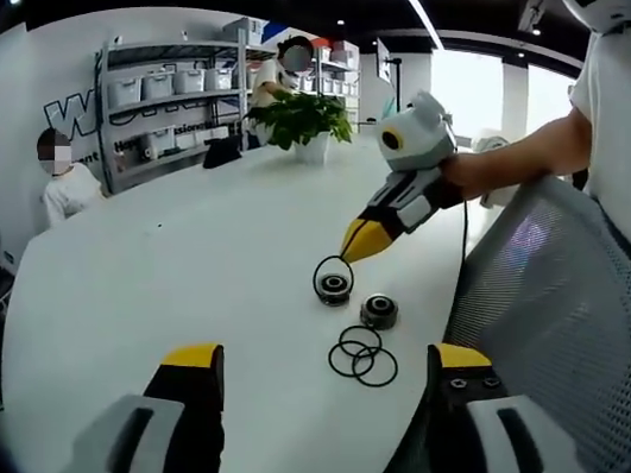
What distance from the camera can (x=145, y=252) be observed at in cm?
41.5

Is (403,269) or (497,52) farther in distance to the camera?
(497,52)

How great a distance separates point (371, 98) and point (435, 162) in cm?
587.9

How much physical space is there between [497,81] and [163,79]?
5.825m

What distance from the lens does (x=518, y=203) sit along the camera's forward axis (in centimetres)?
26.6

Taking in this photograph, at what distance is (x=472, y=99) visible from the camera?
13.157ft

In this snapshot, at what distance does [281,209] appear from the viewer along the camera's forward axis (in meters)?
0.562

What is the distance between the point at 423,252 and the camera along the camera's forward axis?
14.99 inches

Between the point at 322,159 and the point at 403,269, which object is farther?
the point at 322,159

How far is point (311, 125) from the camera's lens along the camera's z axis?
0.860 meters

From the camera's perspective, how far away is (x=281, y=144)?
0.920m

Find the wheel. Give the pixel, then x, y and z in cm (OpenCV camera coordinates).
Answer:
(335, 288), at (2.3, 6.1, 29.2)

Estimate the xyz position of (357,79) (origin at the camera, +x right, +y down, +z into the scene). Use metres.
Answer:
(0.798, -3.242, 4.390)

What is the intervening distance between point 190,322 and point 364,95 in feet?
19.891

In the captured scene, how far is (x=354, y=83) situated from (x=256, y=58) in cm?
238.1

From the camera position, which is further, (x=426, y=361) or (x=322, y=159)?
(x=322, y=159)

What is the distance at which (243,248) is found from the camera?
41.8cm

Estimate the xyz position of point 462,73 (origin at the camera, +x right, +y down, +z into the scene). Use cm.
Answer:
(310.7, -355.7, 387.7)
